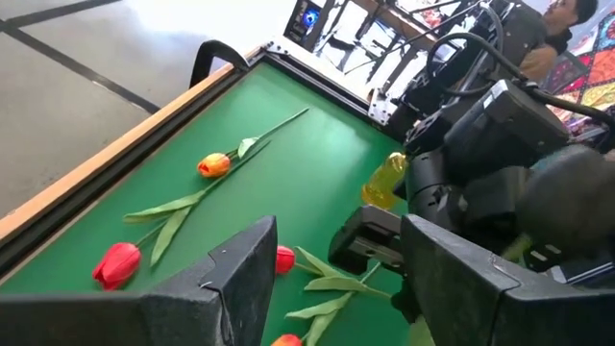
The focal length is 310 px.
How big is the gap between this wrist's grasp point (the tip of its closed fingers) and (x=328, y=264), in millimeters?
344

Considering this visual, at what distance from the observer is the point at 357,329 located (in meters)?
0.393

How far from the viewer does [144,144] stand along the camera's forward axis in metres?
0.416

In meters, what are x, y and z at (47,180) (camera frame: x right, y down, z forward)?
(-0.992, 0.015, 1.160)

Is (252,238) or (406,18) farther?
(406,18)

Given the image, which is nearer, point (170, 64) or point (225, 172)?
point (225, 172)

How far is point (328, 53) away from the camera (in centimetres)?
282.4

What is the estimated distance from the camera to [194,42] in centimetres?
221.9

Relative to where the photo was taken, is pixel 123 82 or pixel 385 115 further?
pixel 123 82

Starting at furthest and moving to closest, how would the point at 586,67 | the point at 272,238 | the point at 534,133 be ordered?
the point at 586,67
the point at 534,133
the point at 272,238

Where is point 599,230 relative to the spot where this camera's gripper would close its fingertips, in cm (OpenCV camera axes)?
(14.2, 0.9, 5.3)

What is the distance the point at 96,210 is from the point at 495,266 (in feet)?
1.291

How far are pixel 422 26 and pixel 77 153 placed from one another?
190.1 centimetres

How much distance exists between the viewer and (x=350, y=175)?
1.952 feet

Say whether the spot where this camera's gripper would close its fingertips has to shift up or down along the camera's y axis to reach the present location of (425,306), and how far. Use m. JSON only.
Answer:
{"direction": "down", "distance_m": 0.018}

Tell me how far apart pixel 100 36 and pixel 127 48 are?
15.4 centimetres

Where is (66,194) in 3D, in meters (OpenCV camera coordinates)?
(-0.260, 0.020, 0.329)

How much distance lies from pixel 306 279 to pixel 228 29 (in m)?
2.641

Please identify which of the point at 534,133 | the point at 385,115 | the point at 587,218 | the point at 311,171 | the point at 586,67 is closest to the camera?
the point at 587,218

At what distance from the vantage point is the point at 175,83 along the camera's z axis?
6.036 ft

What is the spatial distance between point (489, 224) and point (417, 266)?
0.150 m

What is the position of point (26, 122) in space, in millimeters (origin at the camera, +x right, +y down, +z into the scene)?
(-1171, -221, 1268)

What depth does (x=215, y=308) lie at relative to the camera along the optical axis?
5.6cm

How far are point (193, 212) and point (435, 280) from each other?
1.190ft

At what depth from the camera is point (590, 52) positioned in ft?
9.096

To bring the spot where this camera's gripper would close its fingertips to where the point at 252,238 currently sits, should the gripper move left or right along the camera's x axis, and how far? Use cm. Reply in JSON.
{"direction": "left", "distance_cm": 2.6}

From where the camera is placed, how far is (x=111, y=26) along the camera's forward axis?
1918 mm
